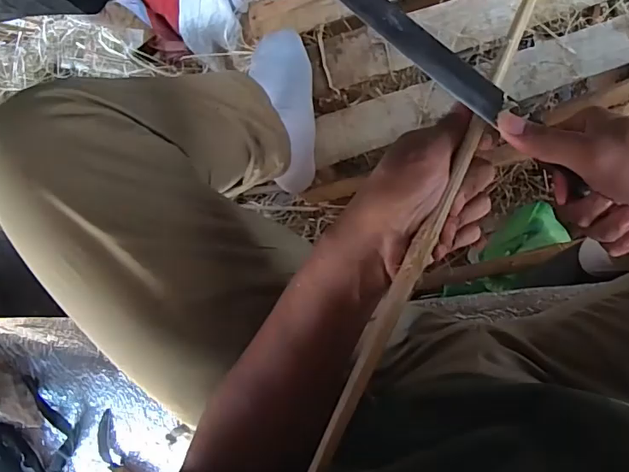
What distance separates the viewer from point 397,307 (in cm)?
33.0

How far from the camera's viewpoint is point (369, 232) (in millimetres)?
332

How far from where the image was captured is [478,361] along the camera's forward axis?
430mm

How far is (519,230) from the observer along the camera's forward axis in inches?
39.70

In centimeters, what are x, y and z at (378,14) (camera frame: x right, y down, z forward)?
(4.1, -15.4, 34.2)

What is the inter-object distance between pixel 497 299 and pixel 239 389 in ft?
1.142

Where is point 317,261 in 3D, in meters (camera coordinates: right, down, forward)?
(0.002, 0.017, 0.349)

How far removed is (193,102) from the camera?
1.737ft

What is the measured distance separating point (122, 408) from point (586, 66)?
891mm

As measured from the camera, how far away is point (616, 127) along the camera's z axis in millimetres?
276

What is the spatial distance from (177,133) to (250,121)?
0.541ft

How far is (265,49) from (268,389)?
61.7 centimetres

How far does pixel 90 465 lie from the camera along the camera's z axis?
74.9cm

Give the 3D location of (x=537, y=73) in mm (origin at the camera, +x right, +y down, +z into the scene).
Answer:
(343, -249, 734)

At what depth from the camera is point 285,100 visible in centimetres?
77.0

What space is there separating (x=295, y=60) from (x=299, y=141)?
0.452 ft

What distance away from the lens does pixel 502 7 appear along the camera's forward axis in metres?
0.755

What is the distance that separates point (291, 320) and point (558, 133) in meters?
0.218
